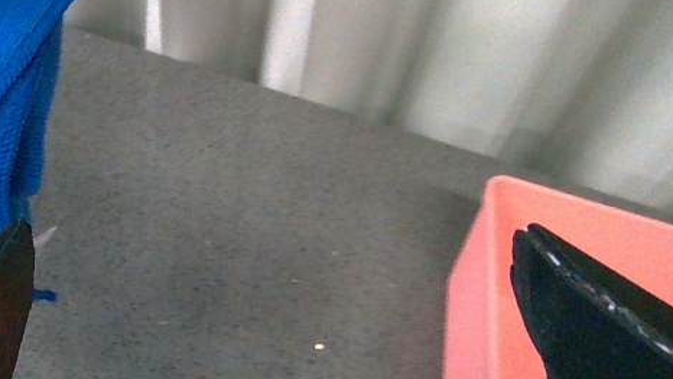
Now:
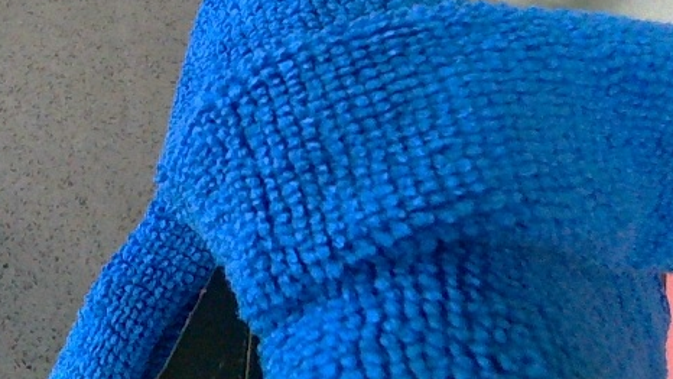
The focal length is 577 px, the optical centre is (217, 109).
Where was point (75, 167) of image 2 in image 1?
out of view
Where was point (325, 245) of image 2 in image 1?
moved
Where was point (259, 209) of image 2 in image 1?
moved
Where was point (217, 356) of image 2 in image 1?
on the gripper
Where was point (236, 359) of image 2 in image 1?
on the gripper
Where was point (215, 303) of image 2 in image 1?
on the gripper
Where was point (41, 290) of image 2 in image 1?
out of view
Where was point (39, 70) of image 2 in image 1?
out of view
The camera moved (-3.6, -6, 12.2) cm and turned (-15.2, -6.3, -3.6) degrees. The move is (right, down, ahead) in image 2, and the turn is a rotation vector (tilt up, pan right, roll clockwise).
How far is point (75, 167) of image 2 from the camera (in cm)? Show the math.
Match in image 1: out of view, so can't triangulate
Depth ≈ 34.1 cm
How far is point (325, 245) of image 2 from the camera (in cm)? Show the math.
Match in image 1: it moved, so can't triangulate
Depth ≈ 6.0 cm
